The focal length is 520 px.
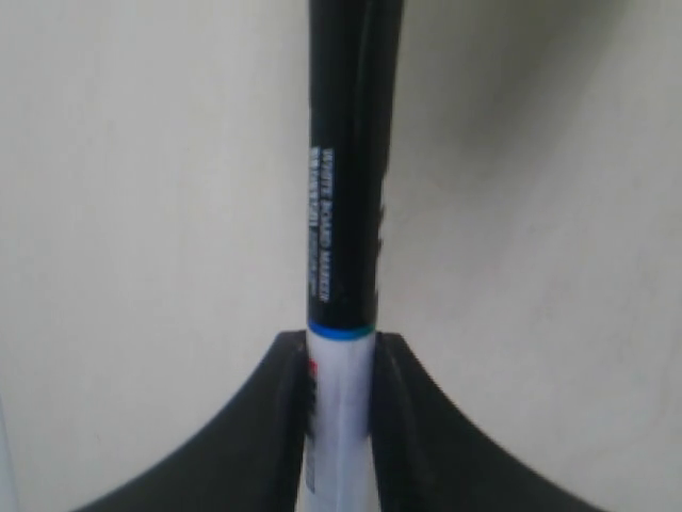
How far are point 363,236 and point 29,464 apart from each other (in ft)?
1.519

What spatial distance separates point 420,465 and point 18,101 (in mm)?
270

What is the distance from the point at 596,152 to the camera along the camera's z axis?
110 millimetres

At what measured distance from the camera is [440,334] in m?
0.147

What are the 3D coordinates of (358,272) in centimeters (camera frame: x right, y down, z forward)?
(0.3, 0.7, 9.3)

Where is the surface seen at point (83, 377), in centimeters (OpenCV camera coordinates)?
(-14.8, 8.4, 30.7)

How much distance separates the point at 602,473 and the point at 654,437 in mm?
18

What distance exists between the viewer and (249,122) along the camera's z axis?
0.168m

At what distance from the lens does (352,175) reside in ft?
0.284

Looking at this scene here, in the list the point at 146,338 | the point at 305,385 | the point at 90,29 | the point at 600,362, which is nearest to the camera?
the point at 305,385

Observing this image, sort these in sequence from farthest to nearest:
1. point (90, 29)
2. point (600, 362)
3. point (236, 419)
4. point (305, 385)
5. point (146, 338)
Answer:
point (146, 338), point (90, 29), point (600, 362), point (305, 385), point (236, 419)

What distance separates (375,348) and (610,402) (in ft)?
0.201

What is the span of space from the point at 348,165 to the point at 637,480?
106 millimetres

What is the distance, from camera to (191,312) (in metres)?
0.220

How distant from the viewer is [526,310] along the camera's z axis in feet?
0.426

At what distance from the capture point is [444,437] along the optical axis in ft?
0.250

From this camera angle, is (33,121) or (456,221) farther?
(33,121)

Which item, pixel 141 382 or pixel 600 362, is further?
pixel 141 382

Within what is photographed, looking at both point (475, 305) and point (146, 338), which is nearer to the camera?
point (475, 305)

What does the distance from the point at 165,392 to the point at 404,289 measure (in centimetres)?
15.7

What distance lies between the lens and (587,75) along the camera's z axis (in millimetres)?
107

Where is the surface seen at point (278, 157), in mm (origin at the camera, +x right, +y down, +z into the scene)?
(-19, -24, 165)

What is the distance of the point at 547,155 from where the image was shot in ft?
0.382
